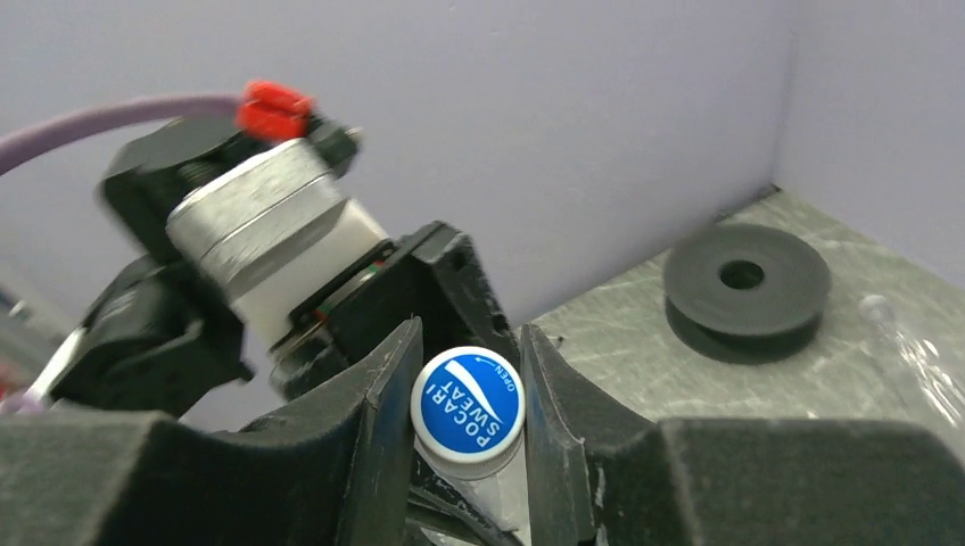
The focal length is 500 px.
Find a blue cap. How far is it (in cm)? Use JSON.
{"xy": [467, 410], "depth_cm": 12.1}
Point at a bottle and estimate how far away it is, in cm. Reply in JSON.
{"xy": [920, 364], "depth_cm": 56.7}
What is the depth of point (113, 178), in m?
0.20
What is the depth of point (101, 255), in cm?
53.5
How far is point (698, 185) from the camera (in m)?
0.79
